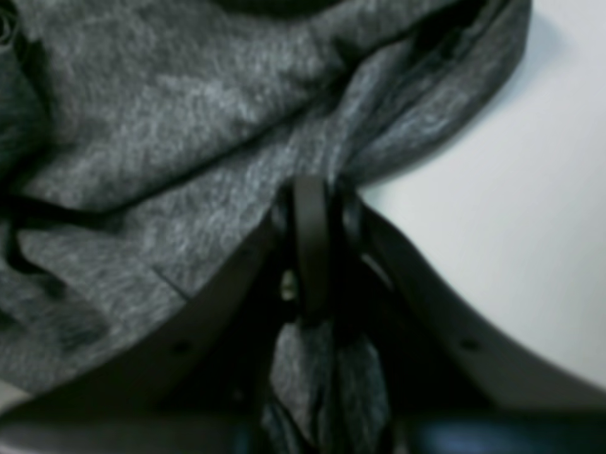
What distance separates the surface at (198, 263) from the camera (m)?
0.118 metres
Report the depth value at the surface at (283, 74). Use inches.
4.3 inches
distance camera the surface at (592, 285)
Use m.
0.093 metres
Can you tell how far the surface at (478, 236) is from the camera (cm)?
10.2 centimetres
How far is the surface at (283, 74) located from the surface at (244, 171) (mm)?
33 millimetres
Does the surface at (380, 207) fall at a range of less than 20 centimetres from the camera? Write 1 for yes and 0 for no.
1
